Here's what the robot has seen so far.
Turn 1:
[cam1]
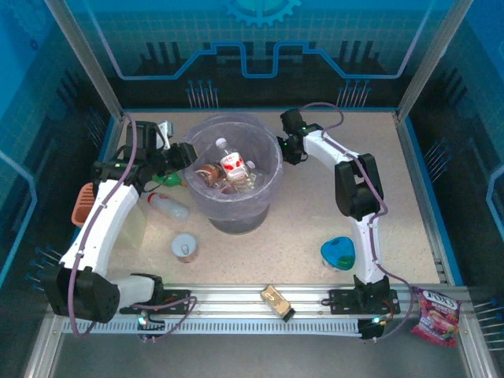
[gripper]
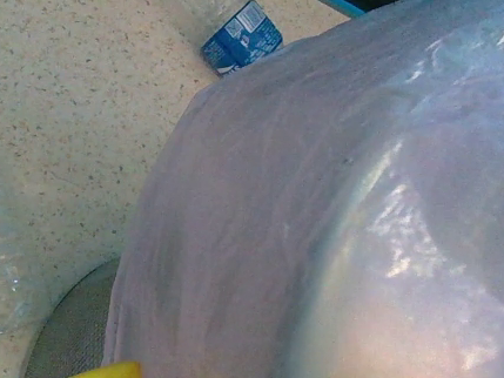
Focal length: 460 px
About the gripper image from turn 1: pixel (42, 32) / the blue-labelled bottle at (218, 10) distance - 144 millimetres
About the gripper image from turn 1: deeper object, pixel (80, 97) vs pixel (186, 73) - Pixel (186, 73)
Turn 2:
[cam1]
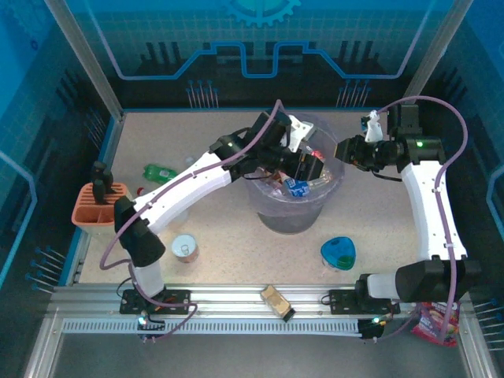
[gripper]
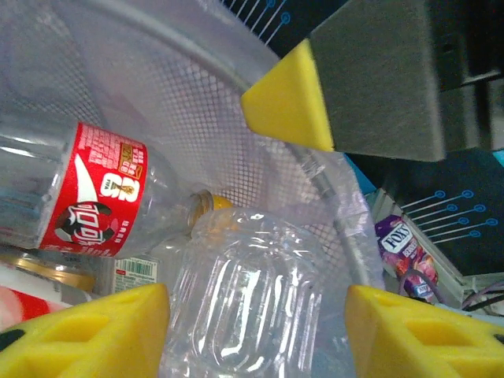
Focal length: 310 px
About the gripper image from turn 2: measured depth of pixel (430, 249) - 635 millimetres
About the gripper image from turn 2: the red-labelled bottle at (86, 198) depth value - 120 millimetres
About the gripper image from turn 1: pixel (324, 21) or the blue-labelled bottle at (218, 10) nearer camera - The blue-labelled bottle at (218, 10)
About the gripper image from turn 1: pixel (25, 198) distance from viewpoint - 306 millimetres
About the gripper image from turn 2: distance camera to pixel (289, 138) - 104 millimetres
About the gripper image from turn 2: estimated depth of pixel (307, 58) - 89 millimetres
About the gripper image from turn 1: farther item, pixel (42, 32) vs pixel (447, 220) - Pixel (42, 32)
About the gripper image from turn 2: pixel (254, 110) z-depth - 112 millimetres
